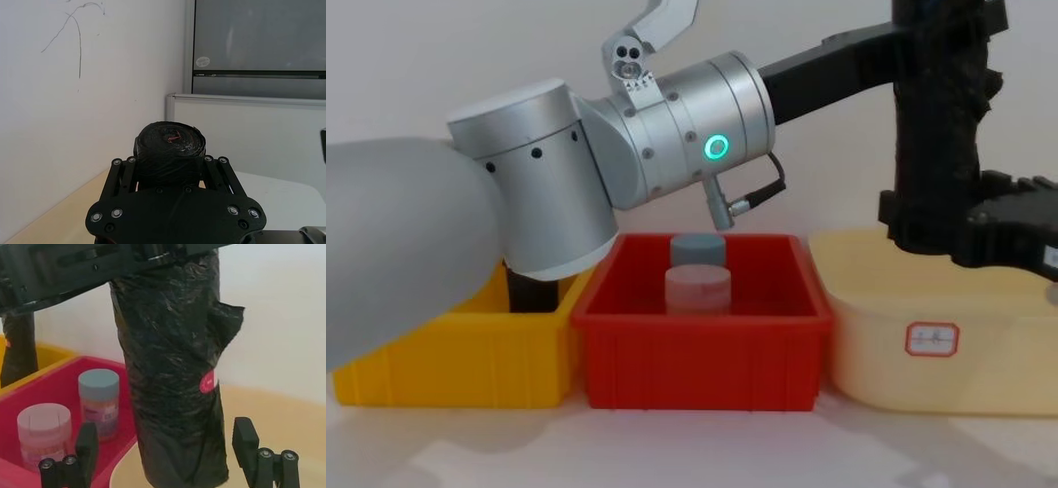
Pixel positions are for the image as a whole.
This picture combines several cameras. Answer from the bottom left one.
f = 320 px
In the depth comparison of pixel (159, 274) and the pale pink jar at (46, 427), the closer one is pixel (159, 274).
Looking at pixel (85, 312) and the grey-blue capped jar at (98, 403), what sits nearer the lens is the grey-blue capped jar at (98, 403).
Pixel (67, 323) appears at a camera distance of 0.489 m.
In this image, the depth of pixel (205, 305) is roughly 0.142 m.
